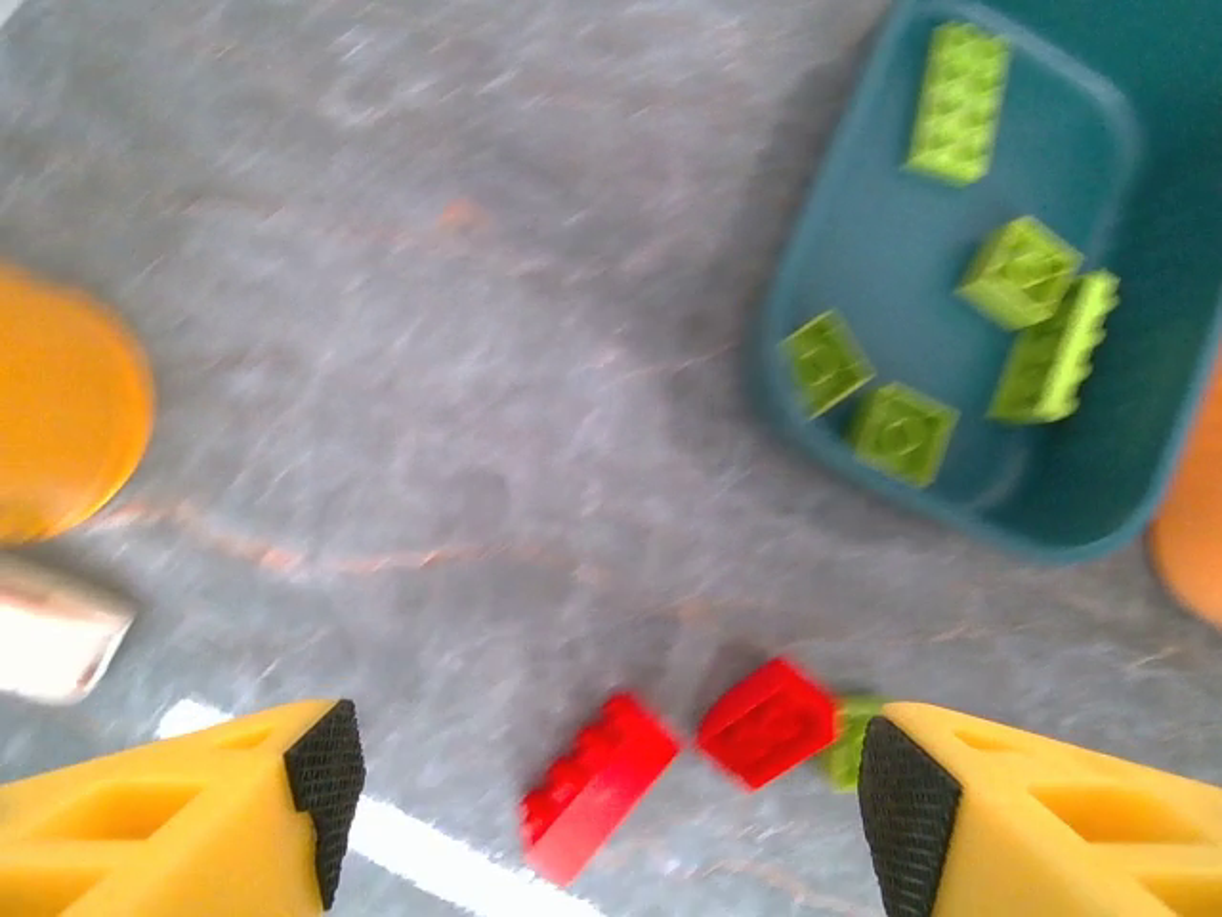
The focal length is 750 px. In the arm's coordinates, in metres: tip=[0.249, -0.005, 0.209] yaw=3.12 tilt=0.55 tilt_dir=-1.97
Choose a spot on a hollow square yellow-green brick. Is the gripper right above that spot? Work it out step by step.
Hollow square yellow-green brick: at (902, 428)
Where the gripper would land: (502, 579)
Error right in the picture ≈ 0.156 m
Error up in the picture ≈ 0.057 m
Picture right, in the arm's axes = (cos(yaw), sin(yaw)) = (cos(3.12), sin(3.12)) = (-1.000, 0.022)
Picture up, in the arm's axes = (-sin(yaw), cos(yaw)) = (-0.022, -1.000)
Move = error right × picture right + error up × picture up = 0.156 × (-1.000, 0.022) + 0.057 × (-0.022, -1.000) = (-0.157, -0.054) m
Target = tip + move = (0.249, -0.005) + (-0.157, -0.054) = (0.092, -0.059) m
Length of the move = √((-0.157)² + (-0.054)²) = 0.166 m
Lined up (within 0.02 m)? 0.166 ≥ 0.02, so no
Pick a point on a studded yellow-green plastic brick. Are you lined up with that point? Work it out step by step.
Studded yellow-green plastic brick: at (969, 58)
Where the gripper would land: (502, 579)
Error right in the picture ≈ 0.202 m
Error up in the picture ≈ 0.221 m
Picture right, in the arm's axes = (cos(yaw), sin(yaw)) = (cos(3.12), sin(3.12)) = (-1.000, 0.022)
Picture up, in the arm's axes = (-sin(yaw), cos(yaw)) = (-0.022, -1.000)
Move = error right × picture right + error up × picture up = 0.202 × (-1.000, 0.022) + 0.221 × (-0.022, -1.000) = (-0.207, -0.217) m
Target = tip + move = (0.249, -0.005) + (-0.207, -0.217) = (0.042, -0.222) m
Length of the move = √((-0.207)² + (-0.217)²) = 0.300 m
Lined up (within 0.02 m)? 0.300 ≥ 0.02, so no
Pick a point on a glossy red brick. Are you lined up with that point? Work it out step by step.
Glossy red brick: at (774, 721)
Where the gripper would land: (502, 579)
Error right in the picture ≈ 0.100 m
Error up in the picture ≈ -0.054 m
Picture right, in the arm's axes = (cos(yaw), sin(yaw)) = (cos(3.12), sin(3.12)) = (-1.000, 0.022)
Picture up, in the arm's axes = (-sin(yaw), cos(yaw)) = (-0.022, -1.000)
Move = error right × picture right + error up × picture up = 0.100 × (-1.000, 0.022) + (-0.054) × (-0.022, -1.000) = (-0.099, 0.056) m
Target = tip + move = (0.249, -0.005) + (-0.099, 0.056) = (0.150, 0.051) m
Length of the move = √((-0.099)² + 0.056²) = 0.114 m
Lined up (within 0.02 m)? 0.114 ≥ 0.02, so no
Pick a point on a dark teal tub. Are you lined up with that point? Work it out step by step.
Dark teal tub: at (1110, 142)
Where the gripper would land: (502, 579)
Error right in the picture ≈ 0.280 m
Error up in the picture ≈ 0.193 m
Picture right, in the arm's axes = (cos(yaw), sin(yaw)) = (cos(3.12), sin(3.12)) = (-1.000, 0.022)
Picture up, in the arm's axes = (-sin(yaw), cos(yaw)) = (-0.022, -1.000)
Move = error right × picture right + error up × picture up = 0.280 × (-1.000, 0.022) + 0.193 × (-0.022, -1.000) = (-0.284, -0.187) m
Target = tip + move = (0.249, -0.005) + (-0.284, -0.187) = (-0.035, -0.192) m
Length of the move = √((-0.284)² + (-0.187)²) = 0.340 m
Lined up (within 0.02 m)? 0.340 ≥ 0.02, so no
